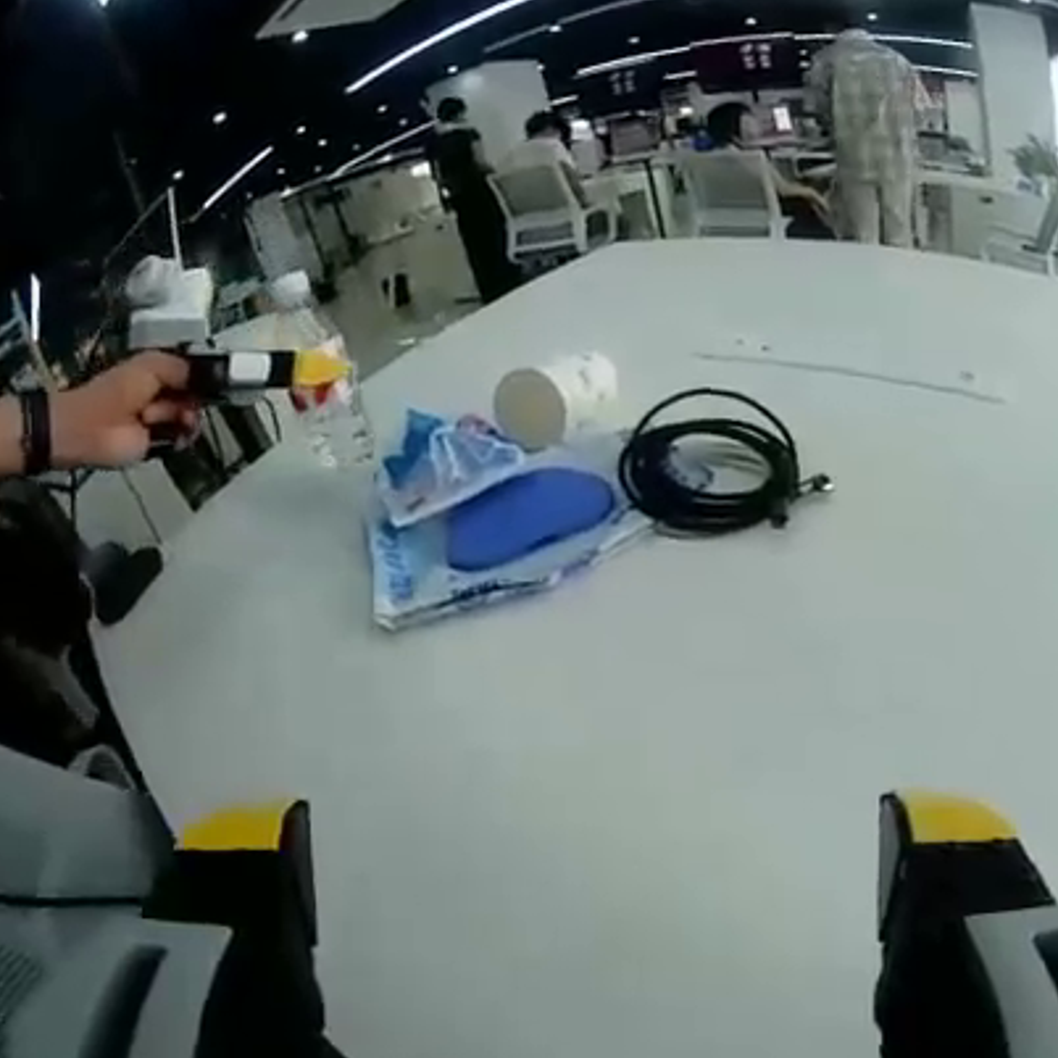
- Give me the longest visible dimension of the toppled cup.
A) 6.7cm
B) 20.4cm
C) 14.0cm
D) 9.7cm
- D)
- How far is the toppled cup near (554, 398) away from the blue pack near (493, 525)?
A) 6.1cm
B) 31.0cm
C) 10.5cm
D) 18.0cm
- C)
